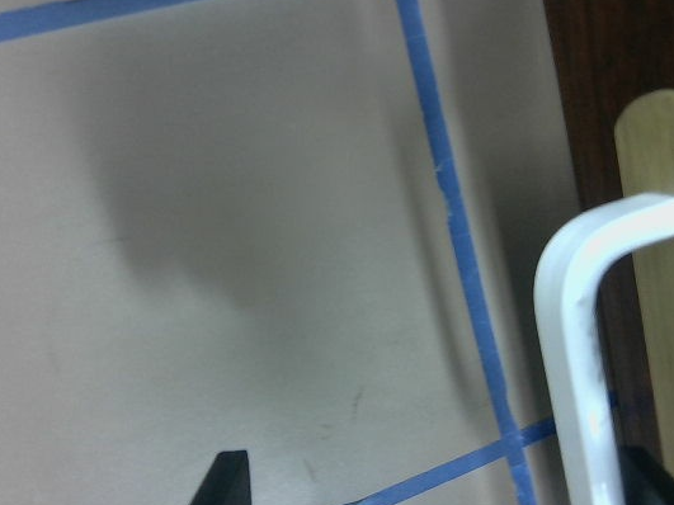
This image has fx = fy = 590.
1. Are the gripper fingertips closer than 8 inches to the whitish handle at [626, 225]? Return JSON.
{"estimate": true}
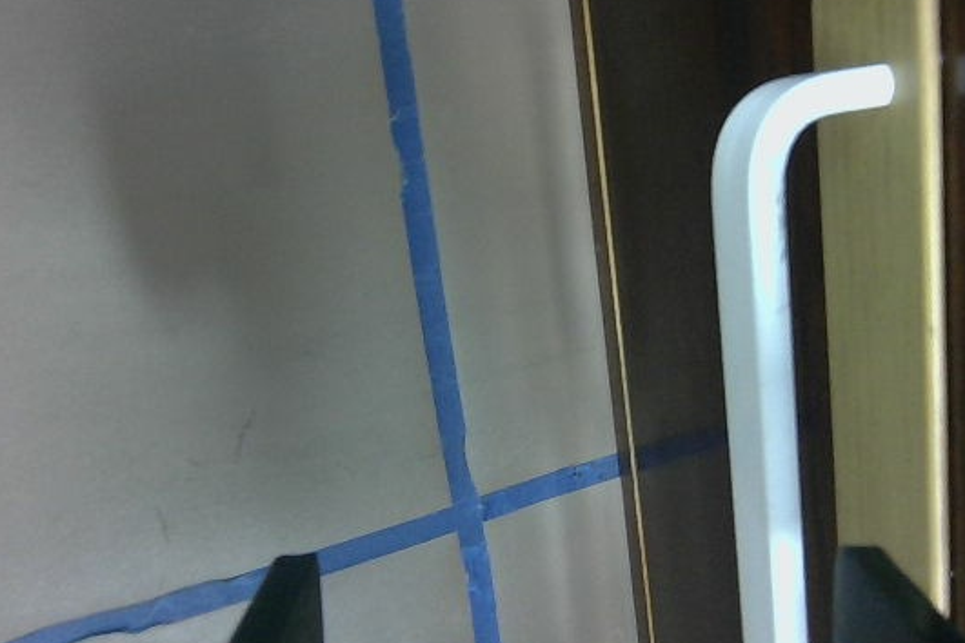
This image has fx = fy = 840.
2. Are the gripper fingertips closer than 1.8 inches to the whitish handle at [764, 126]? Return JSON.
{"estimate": false}
